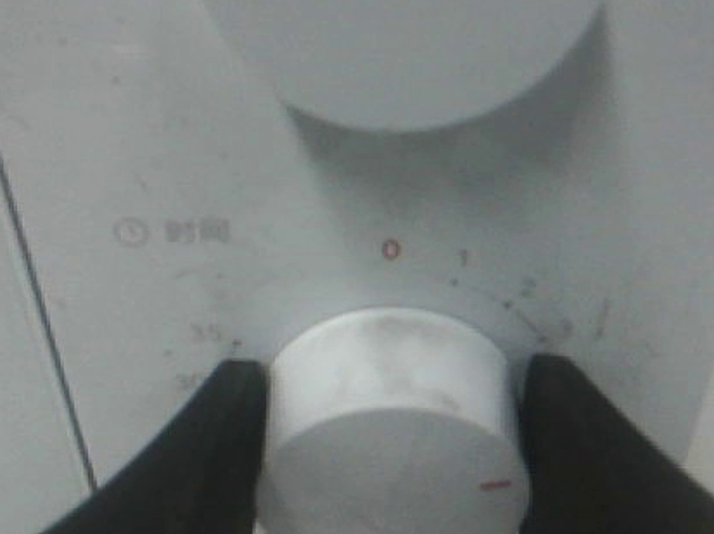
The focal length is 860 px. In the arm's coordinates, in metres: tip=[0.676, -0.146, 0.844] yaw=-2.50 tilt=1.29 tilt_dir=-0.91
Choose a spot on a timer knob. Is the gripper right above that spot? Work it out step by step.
Timer knob: pixel (388, 438)
Spot straight below the gripper: (385, 419)
Gap right in the image ≈ 0.001 m
Gap up in the image ≈ -0.011 m
Image right, in the arm's axes = (cos(yaw), sin(yaw)) = (cos(-2.50), sin(-2.50)) = (-0.801, -0.598)
Image up, in the arm's axes = (-sin(yaw), cos(yaw)) = (0.598, -0.801)
Move = gap right · image right + gap up · image up = 0.001 · (-0.801, -0.598) + (-0.011) · (0.598, -0.801) = (-0.007, 0.008) m
Target = tip + move = (0.676, -0.146) + (-0.007, 0.008) = (0.669, -0.138) m
Distance to move = √((-0.007)² + 0.008²) = 0.011 m
Lined up (within 0.02 m)? 0.011 < 0.02, so yes
